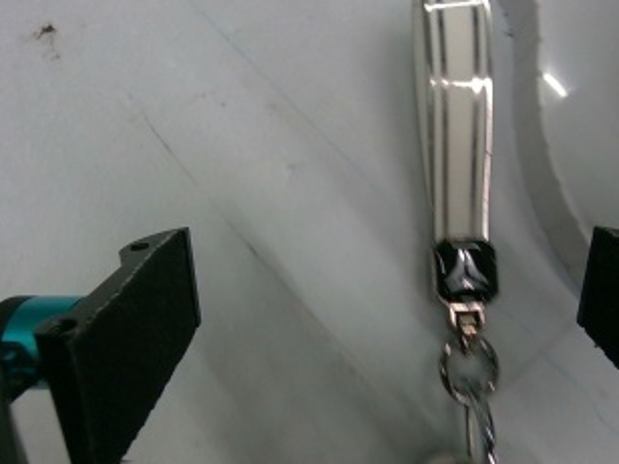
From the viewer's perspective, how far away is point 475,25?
105 mm

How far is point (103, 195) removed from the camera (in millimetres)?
123

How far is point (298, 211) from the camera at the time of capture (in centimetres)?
11.8

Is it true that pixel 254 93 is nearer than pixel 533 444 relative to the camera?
No

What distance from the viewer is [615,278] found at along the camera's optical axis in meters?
0.077

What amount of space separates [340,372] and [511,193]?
6.5cm

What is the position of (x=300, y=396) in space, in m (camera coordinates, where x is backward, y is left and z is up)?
(-0.108, 0.002, -0.041)

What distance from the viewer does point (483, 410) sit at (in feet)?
0.334

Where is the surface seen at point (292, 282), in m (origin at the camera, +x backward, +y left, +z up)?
(-0.114, 0.004, -0.013)

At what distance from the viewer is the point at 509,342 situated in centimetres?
10.7

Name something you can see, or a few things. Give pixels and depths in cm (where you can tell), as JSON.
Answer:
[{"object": "small ring", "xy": [467, 372]}, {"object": "shiny metal handle", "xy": [457, 141], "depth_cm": 10.5}]

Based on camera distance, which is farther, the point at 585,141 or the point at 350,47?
the point at 350,47

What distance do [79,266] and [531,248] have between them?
0.120m

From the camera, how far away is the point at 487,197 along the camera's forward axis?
0.105 metres

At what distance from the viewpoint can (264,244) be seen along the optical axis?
0.383 ft

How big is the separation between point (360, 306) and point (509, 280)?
0.129 ft

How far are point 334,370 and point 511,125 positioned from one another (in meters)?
0.082
